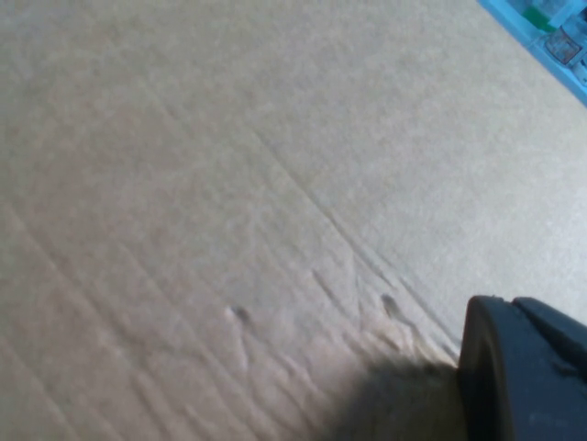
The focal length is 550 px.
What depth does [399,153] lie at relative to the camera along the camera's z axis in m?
0.262

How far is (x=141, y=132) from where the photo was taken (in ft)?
0.665

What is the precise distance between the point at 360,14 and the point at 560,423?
268 mm

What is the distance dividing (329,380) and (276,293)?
0.115 feet

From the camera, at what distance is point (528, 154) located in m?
0.305

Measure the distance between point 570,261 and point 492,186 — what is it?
0.175 feet

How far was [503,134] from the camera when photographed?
30.3 centimetres

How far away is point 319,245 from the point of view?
216 mm

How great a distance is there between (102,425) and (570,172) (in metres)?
0.277

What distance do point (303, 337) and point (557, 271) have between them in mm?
147

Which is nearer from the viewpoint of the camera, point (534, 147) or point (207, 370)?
point (207, 370)

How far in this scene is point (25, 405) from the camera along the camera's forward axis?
0.476 feet

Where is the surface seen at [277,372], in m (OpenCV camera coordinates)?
(-0.003, 0.048, 0.183)

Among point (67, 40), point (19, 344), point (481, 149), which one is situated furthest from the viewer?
point (481, 149)

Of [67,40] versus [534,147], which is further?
[534,147]

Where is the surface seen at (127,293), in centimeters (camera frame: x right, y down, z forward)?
(-4.9, 2.0, 17.1)

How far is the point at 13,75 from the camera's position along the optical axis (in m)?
0.191

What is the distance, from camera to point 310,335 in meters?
0.196

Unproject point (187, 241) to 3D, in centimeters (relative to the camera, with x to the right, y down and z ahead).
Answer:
(-3.4, 0.4, 19.0)

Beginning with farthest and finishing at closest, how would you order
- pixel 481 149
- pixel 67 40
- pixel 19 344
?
pixel 481 149
pixel 67 40
pixel 19 344

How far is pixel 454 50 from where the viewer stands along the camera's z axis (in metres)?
0.321

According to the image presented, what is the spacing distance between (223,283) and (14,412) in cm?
7.2

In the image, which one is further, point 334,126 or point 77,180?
point 334,126
